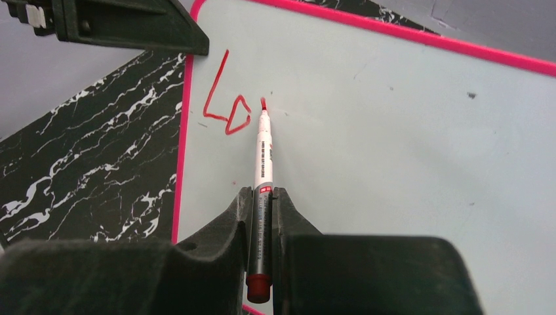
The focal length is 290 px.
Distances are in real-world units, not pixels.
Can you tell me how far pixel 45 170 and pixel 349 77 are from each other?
0.440 meters

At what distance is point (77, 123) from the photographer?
1.433 feet

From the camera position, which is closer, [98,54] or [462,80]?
[462,80]

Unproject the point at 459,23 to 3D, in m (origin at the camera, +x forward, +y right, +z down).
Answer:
(0.499, 0.321, -0.242)

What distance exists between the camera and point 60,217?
0.365 m

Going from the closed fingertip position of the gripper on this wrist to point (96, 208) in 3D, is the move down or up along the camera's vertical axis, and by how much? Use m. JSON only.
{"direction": "down", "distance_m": 0.045}

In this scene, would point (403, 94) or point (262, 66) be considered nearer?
point (403, 94)

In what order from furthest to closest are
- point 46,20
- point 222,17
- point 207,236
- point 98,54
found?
point 98,54, point 222,17, point 46,20, point 207,236

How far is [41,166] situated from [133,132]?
0.133 meters

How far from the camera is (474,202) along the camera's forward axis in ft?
0.579

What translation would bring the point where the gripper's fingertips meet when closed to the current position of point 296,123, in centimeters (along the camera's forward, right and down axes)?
(5.1, 2.1, -4.3)

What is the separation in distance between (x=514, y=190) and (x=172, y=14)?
235 mm

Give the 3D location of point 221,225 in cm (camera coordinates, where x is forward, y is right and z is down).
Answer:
(9.3, -1.9, 2.1)

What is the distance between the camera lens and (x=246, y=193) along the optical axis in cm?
13.0

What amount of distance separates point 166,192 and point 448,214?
1.063 feet

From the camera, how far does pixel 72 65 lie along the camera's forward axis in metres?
0.481

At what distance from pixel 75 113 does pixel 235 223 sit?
477 millimetres

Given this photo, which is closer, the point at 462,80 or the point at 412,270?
the point at 412,270

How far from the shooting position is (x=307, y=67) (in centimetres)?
18.5

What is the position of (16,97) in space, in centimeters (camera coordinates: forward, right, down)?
(45.1, -42.0, -10.1)

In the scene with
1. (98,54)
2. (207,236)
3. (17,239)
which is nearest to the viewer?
(207,236)

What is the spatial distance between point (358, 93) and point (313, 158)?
2.16 inches

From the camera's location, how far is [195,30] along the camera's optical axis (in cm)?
19.2

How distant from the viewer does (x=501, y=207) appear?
0.172 metres

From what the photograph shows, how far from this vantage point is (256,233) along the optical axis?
0.111 meters

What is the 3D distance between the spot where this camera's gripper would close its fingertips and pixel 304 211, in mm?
83

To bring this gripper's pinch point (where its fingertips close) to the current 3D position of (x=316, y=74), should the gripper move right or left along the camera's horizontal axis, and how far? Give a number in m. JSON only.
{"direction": "right", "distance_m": 0.032}
